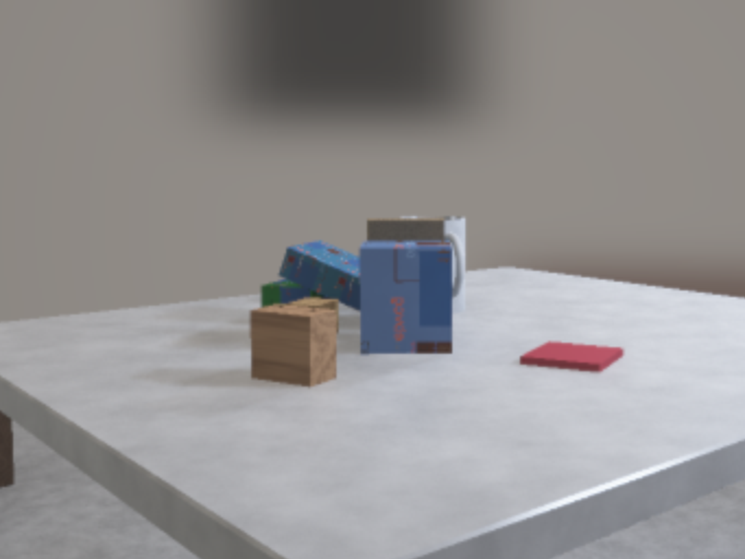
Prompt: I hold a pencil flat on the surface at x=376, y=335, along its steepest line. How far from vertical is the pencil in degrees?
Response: ~0°

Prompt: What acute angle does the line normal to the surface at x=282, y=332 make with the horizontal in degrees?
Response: ~0°

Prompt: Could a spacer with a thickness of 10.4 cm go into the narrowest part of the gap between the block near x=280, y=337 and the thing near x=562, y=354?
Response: Yes

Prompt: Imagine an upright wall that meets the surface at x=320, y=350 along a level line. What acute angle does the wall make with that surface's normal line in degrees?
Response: ~90°

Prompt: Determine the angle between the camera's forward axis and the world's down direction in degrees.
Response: ~82°

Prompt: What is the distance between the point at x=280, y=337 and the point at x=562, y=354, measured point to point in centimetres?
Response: ~24.2 cm

